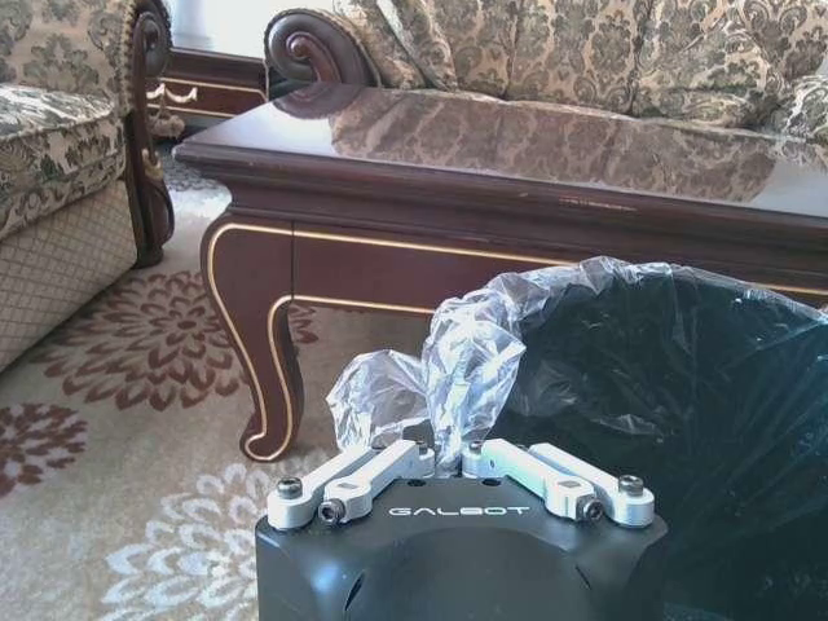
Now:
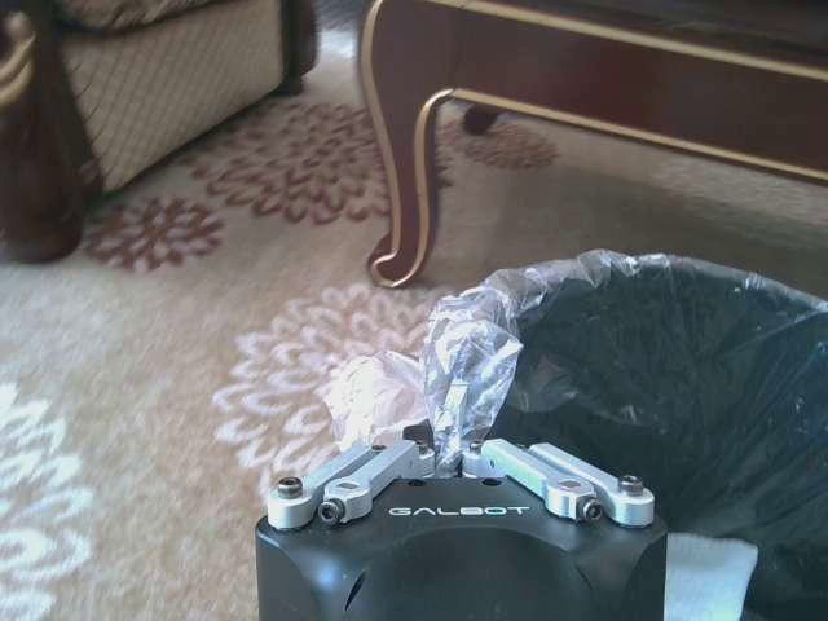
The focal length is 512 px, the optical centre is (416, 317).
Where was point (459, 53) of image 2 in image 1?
[294, 270]
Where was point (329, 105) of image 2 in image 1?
[189, 272]
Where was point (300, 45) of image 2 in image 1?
[153, 222]
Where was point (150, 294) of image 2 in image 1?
[2, 526]
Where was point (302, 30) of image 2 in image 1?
[153, 209]
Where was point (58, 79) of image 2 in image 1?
out of view
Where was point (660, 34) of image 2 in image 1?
[449, 247]
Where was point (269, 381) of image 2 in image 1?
[147, 599]
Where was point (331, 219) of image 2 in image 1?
[201, 397]
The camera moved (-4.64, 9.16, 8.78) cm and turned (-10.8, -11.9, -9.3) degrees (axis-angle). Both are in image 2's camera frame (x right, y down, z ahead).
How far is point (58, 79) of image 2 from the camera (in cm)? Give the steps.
Match in image 1: out of view, so can't triangulate
Estimated depth ≈ 65.6 cm
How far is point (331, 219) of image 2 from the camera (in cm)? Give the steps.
Match in image 1: (201, 397)
Lens distortion: small
With the camera's turn undone = (201, 397) rotated by (10.8, 11.9, 9.3) degrees = (317, 273)
Parallax in y = 273 - 219 = 54 px
Pixels from centre = 273 - 317 = -44 px
Depth = (focal length · move down - pixels from centre · move ahead) / parallax = (512 · 9.16 - (-44) · 8.78) / 54 = (4689.92 - (-386.32)) / 54 = 5076.24 / 54 = 94.0 cm
